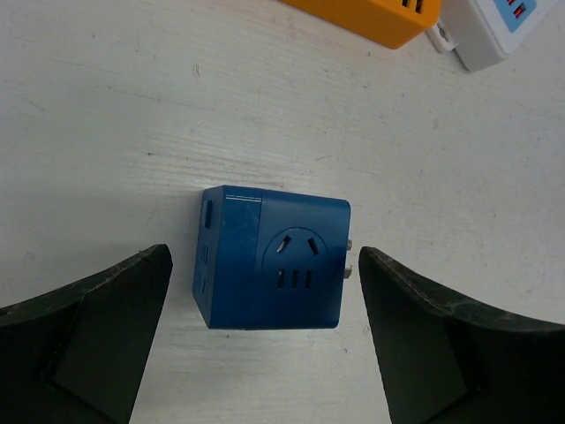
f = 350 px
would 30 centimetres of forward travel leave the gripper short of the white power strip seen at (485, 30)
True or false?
False.
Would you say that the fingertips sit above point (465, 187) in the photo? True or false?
False.
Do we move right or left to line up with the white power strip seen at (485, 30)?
Right.
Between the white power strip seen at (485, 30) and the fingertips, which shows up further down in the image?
The fingertips.
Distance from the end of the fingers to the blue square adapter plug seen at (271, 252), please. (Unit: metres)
0.006 metres.
